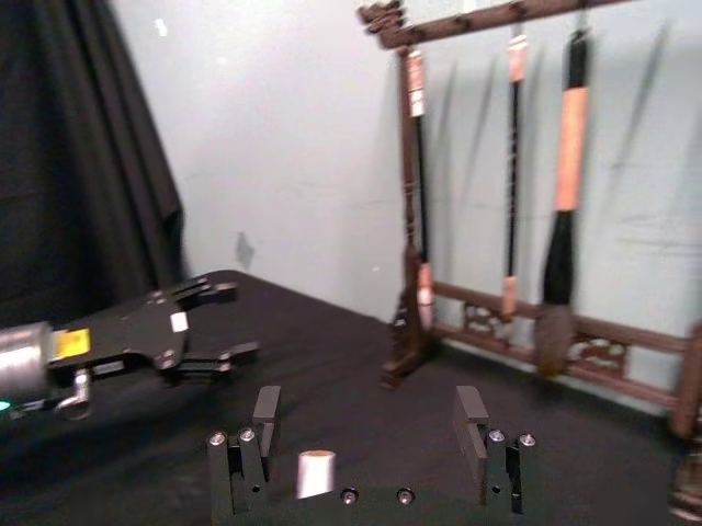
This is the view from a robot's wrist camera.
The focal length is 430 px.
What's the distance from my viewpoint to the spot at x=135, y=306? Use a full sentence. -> The camera is separated from the spot at x=135, y=306 by 0.745 meters.
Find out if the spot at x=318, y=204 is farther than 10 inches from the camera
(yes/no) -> yes
